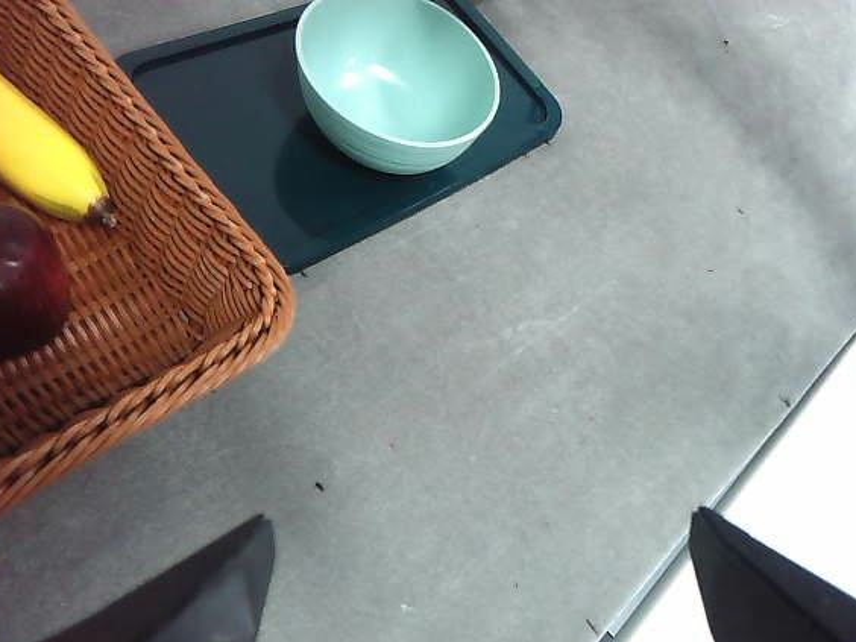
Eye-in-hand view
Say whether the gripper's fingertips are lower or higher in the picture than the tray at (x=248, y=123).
In the picture, the gripper's fingertips appear lower than the tray at (x=248, y=123).
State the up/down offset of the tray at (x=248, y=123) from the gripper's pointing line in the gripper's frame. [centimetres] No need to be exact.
Measured in the wrist cam image, the tray's vertical distance from the end effector's aim line is 6 cm up.
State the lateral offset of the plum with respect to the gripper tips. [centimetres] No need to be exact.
Compared with the fingertips, the plum sits off to the side by 18 cm left.
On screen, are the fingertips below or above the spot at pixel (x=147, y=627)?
The fingertips appear above the spot at pixel (x=147, y=627) in the image.
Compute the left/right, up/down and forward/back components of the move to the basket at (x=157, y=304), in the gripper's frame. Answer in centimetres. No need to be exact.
The fingertips will meet the basket at (x=157, y=304) after a gripper-frame move of 16 cm left, 2 cm down and 23 cm forward.
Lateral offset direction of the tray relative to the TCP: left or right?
With the gripper as reference, the tray sits to the left.
